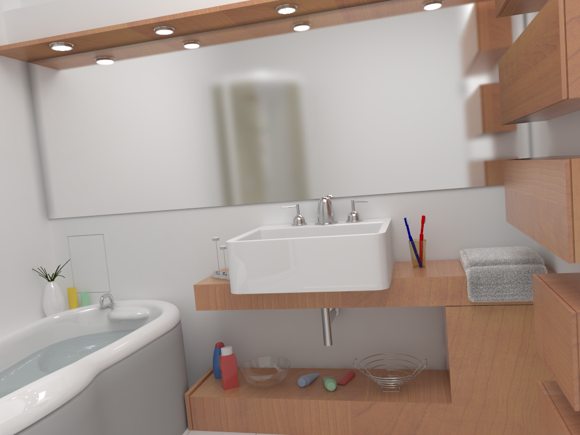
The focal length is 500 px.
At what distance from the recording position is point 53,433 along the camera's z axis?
1403mm

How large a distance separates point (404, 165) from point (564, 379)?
4.20 ft

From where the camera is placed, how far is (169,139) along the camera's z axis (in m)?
2.65

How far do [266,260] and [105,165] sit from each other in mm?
1264

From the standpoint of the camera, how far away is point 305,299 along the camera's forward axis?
2197 millimetres

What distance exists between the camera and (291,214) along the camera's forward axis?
254 centimetres

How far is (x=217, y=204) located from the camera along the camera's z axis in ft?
8.61

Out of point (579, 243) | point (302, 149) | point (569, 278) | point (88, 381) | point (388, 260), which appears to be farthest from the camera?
point (302, 149)

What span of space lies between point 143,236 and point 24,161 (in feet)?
2.49

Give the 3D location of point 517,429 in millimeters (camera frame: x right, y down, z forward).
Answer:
(922, 858, 2037)

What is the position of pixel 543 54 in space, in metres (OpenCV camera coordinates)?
(0.65, -0.42, 1.28)

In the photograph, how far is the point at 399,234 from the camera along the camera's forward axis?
2421 millimetres

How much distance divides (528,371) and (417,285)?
1.79 ft

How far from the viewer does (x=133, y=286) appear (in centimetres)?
281

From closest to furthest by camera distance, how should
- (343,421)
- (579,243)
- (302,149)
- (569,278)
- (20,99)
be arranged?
(579,243) → (569,278) → (343,421) → (302,149) → (20,99)

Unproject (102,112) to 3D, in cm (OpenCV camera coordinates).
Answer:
(-102, -57, 273)

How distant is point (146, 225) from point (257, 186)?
2.21 ft

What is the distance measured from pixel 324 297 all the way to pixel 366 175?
2.10ft

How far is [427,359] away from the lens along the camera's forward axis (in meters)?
2.45

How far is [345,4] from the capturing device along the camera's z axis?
231 centimetres

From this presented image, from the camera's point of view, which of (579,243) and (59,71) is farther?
(59,71)

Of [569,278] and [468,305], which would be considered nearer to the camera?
[569,278]

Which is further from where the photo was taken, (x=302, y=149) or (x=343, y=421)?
(x=302, y=149)
